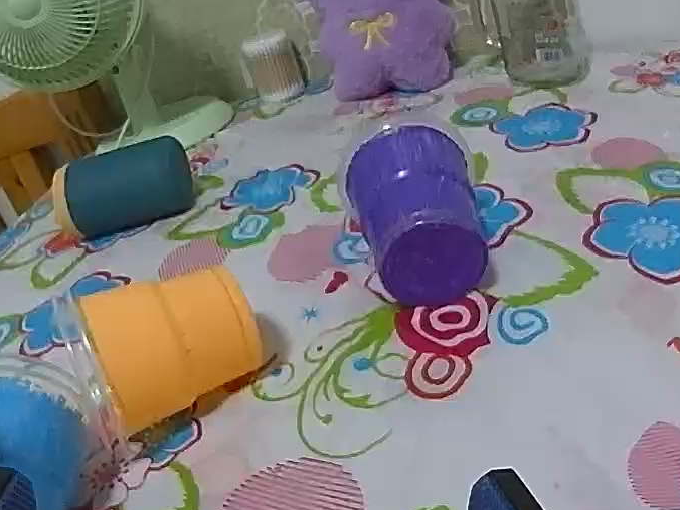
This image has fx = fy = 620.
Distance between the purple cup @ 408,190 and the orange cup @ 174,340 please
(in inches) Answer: approximately 5.0 in
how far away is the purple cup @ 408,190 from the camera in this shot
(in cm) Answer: approximately 27.6 cm
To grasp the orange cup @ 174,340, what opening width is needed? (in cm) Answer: approximately 6.9 cm
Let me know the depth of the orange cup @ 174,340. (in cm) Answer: approximately 25.6 cm
